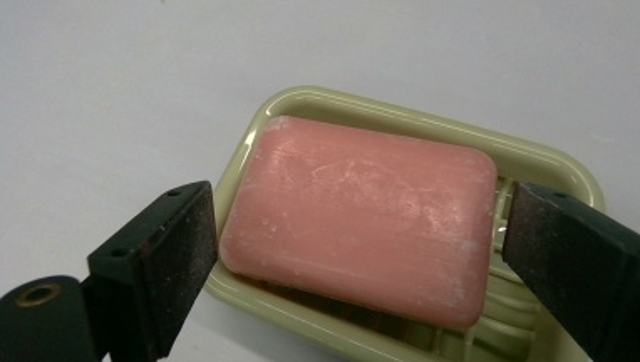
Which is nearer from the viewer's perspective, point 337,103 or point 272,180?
point 272,180

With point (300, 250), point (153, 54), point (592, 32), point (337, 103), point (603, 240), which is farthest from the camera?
point (153, 54)

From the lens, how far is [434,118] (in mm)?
129

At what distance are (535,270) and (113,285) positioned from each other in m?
0.089

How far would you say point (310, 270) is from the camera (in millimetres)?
102

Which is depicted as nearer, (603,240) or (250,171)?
(603,240)

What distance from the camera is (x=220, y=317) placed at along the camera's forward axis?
14.1 cm

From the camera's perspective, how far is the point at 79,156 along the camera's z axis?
0.182 m

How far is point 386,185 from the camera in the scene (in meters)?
0.107

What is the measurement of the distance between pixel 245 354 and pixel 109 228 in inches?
3.28

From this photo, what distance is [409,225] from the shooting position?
101 millimetres

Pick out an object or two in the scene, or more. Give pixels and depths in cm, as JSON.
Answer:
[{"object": "pale green soap dish", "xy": [553, 166], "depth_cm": 11.7}]

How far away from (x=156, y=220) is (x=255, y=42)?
0.488 feet

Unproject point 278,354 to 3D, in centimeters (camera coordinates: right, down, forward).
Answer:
(-1.5, 6.4, 13.3)

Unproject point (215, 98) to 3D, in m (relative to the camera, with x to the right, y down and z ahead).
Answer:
(-0.053, -0.042, 0.186)

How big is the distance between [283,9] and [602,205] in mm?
178

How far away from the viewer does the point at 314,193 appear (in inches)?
4.26

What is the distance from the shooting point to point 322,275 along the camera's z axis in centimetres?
10.1
